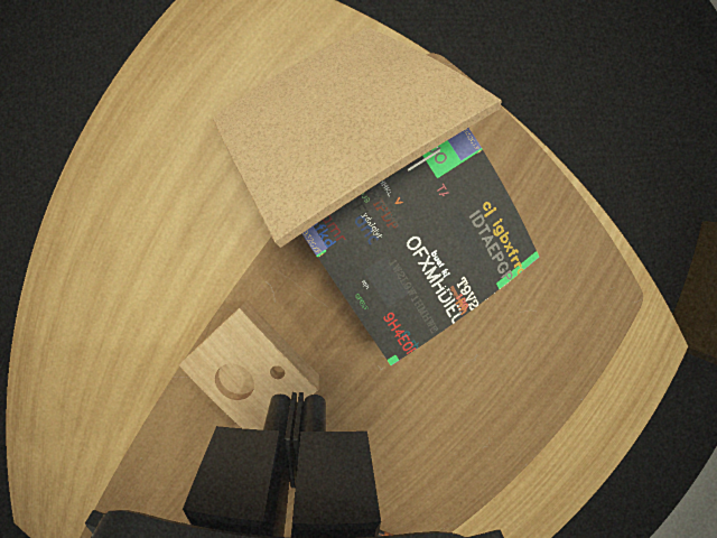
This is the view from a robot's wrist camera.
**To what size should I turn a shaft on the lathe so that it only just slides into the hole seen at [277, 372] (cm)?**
About 0.8 centimeters.

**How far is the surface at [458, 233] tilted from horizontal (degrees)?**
About 0°.

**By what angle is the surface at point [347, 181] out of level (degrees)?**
About 34°.

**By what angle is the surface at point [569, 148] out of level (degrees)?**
About 0°.

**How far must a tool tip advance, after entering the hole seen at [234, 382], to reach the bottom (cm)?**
About 0.8 centimeters.

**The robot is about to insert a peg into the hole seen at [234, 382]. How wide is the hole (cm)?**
About 2.3 centimeters.

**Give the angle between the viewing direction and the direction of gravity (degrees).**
About 9°.

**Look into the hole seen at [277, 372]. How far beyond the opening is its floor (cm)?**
About 1.0 centimeters.

